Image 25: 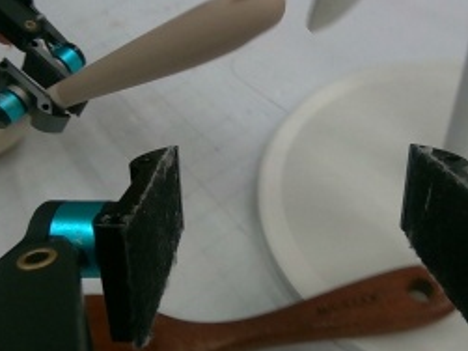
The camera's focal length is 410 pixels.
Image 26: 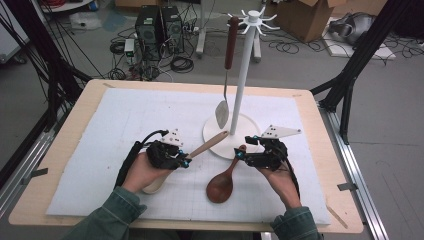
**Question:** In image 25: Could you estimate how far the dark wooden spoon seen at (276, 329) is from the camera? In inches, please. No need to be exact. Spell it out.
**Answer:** six inches

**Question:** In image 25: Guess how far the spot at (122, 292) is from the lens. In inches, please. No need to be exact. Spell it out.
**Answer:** three inches

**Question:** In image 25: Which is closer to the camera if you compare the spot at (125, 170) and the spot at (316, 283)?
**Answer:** the spot at (316, 283)

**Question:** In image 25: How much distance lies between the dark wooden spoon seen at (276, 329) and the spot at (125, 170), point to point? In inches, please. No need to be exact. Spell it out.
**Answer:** six inches

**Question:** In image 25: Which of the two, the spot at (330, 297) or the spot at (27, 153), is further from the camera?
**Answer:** the spot at (27, 153)

